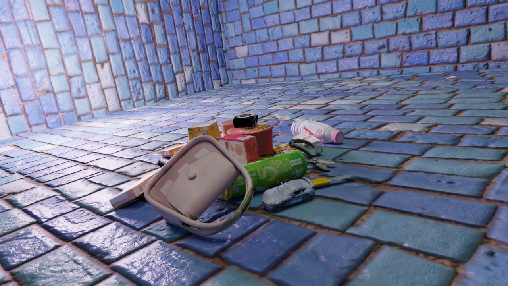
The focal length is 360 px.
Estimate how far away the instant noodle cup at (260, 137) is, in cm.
107.8
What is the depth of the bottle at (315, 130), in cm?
121.3
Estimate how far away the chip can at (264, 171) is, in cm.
87.9
